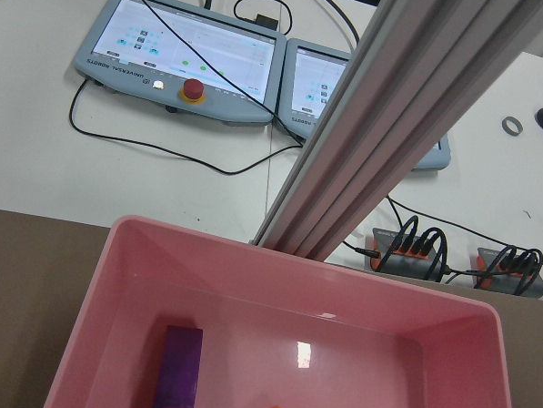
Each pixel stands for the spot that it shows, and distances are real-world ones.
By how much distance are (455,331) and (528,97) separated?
0.748 metres

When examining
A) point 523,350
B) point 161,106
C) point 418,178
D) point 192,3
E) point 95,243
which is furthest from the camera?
point 192,3

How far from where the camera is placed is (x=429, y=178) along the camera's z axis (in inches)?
28.20

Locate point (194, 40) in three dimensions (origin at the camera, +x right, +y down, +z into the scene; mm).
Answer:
(-125, -265, 691)

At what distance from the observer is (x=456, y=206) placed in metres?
0.700

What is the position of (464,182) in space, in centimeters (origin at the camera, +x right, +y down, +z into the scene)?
(33.5, -3.7, 73.3)

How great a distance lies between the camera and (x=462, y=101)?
8.40 inches

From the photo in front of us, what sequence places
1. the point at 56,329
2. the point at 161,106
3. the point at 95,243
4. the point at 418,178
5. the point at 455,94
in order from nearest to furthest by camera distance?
the point at 455,94 < the point at 56,329 < the point at 95,243 < the point at 161,106 < the point at 418,178

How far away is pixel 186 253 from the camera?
343mm

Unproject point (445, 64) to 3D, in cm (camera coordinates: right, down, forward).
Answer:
(8.0, -6.4, 19.6)

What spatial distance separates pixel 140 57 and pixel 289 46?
0.257 meters

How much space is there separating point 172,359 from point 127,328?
60 millimetres

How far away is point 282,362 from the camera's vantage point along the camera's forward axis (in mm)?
386

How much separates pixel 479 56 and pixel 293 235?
0.637 feet

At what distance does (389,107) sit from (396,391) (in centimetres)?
29.8

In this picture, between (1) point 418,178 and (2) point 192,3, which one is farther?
(2) point 192,3

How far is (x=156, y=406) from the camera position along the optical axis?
0.305 m

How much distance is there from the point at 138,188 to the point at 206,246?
0.271 m

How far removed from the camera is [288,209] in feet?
1.022

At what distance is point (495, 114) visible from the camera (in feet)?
2.821

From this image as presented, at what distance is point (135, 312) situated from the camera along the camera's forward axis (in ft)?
1.225

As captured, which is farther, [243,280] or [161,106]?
[161,106]

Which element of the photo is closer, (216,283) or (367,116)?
(367,116)
